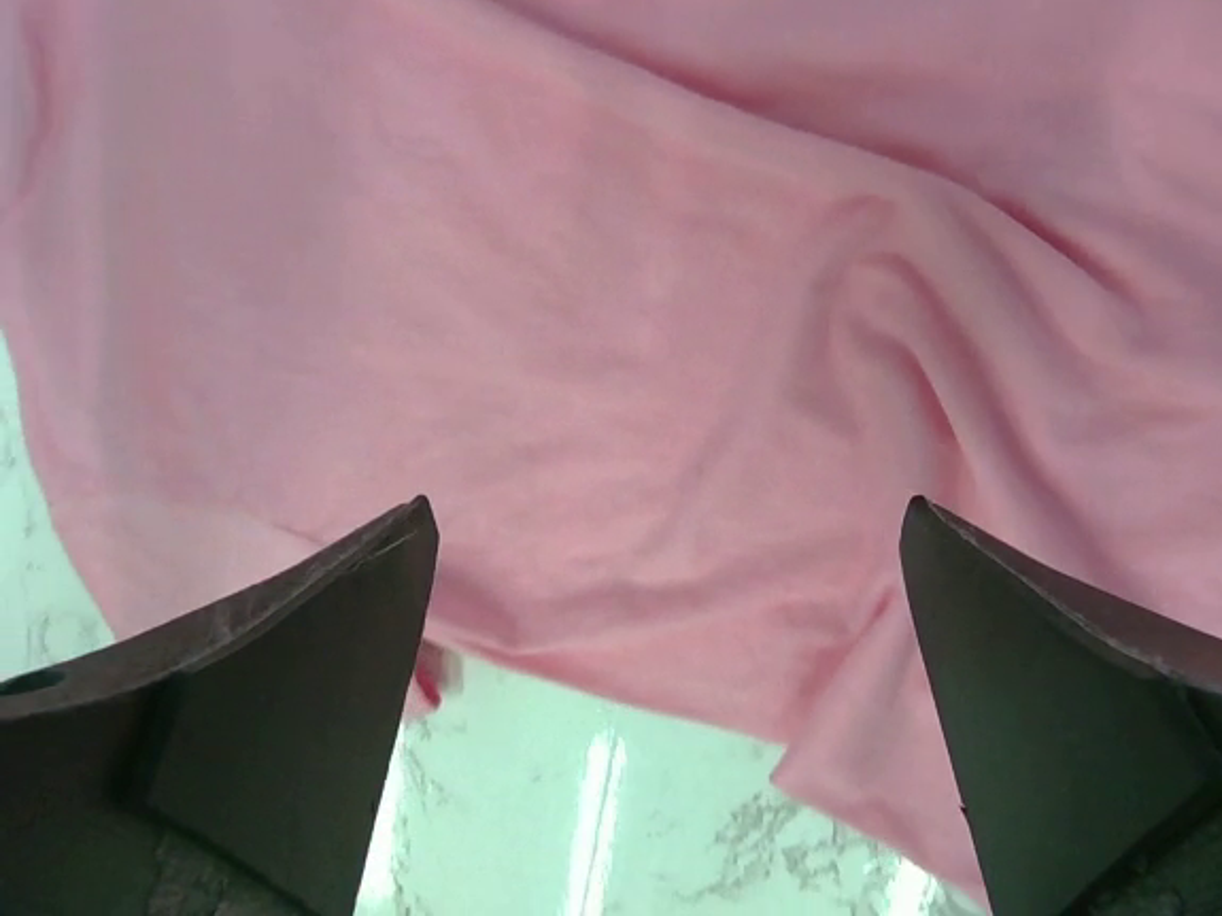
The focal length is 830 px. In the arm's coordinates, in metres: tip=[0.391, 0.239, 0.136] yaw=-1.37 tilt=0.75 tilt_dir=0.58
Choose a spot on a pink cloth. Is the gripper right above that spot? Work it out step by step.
Pink cloth: at (668, 234)
Going straight down, the gripper lands at: (796, 406)
Offset right in the picture ≈ -0.041 m
Offset up in the picture ≈ 0.053 m
Picture right, in the arm's axes = (cos(yaw), sin(yaw)) = (cos(-1.37), sin(-1.37)) = (0.199, -0.980)
Picture up, in the arm's axes = (-sin(yaw), cos(yaw)) = (0.980, 0.199)
Move = offset right × picture right + offset up × picture up = -0.041 × (0.199, -0.980) + 0.053 × (0.980, 0.199) = (0.044, 0.051) m
Target = tip + move = (0.391, 0.239) + (0.044, 0.051) = (0.435, 0.290) m
Distance to move = √(0.044² + 0.051²) = 0.067 m
Lined up (within 0.02 m)? 0.067 ≥ 0.02, so no
